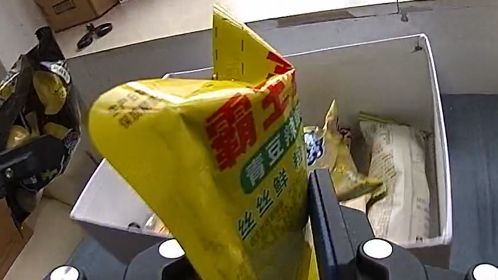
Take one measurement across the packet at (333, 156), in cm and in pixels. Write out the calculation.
Real size ≈ 6.9 cm
Endpoints: (316, 127), (358, 197)
Apparent size = √((358 - 316)² + (197 - 127)²) = 82 px
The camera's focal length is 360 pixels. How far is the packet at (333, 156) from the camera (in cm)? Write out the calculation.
Depth = focal length · real size / apparent size = 360 · 6.9 / 82 = 30.3 cm
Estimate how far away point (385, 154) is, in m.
0.300
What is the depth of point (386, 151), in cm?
30.1
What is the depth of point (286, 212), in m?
0.091
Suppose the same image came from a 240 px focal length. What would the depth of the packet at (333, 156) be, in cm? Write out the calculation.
Depth = focal length · real size / apparent size = 240 · 6.9 / 82 = 20.2 cm
